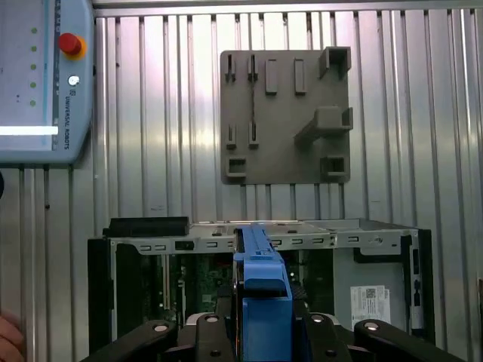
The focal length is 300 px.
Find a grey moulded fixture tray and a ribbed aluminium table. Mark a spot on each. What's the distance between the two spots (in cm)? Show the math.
Grey moulded fixture tray: at (283, 113), depth ≈ 48.2 cm
Ribbed aluminium table: at (152, 151), depth ≈ 48.8 cm
Offset in the image plane ≈ 22.1 cm
Depth offset = 48.8 − 48.2 = 0.6 cm
Distance = √(offset in the image plane² + depth offset²) = √(22.1² + 0.6²) = 22.1 cm
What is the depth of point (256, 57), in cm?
47.9
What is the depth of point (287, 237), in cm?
31.1
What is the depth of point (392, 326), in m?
0.11
